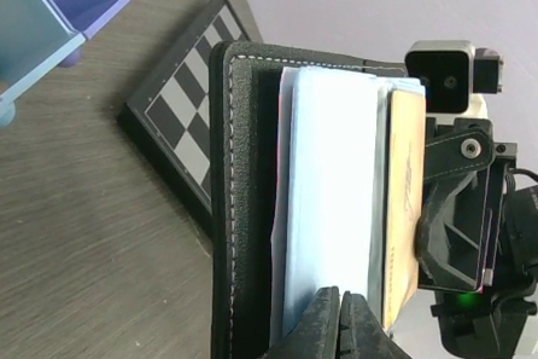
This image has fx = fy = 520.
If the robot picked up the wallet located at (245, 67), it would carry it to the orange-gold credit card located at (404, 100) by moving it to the right in the frame.
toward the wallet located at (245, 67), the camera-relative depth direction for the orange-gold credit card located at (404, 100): closer
